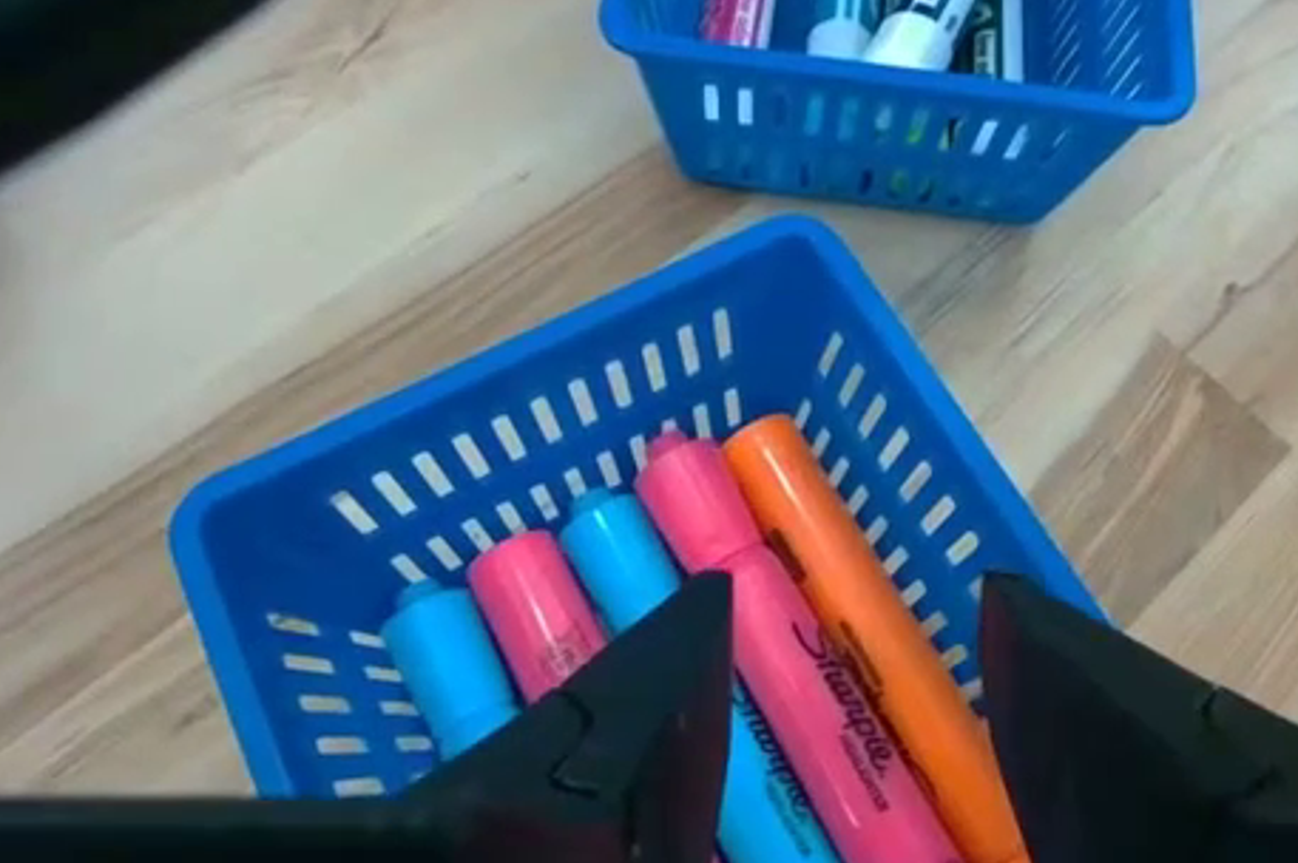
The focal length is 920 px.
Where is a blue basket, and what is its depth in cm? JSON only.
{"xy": [793, 123], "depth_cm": 19.0}
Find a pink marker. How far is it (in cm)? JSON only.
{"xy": [813, 716], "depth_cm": 15.8}
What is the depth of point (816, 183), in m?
0.21
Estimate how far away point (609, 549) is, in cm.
17.1
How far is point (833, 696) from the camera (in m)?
0.16
